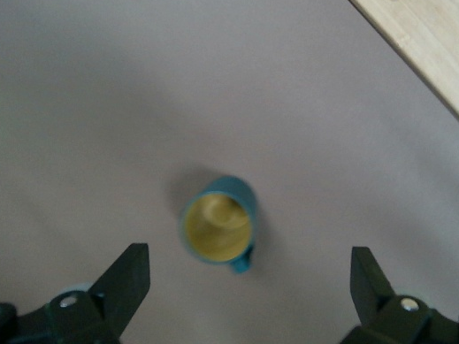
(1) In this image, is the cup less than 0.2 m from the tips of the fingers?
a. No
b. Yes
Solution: a. No
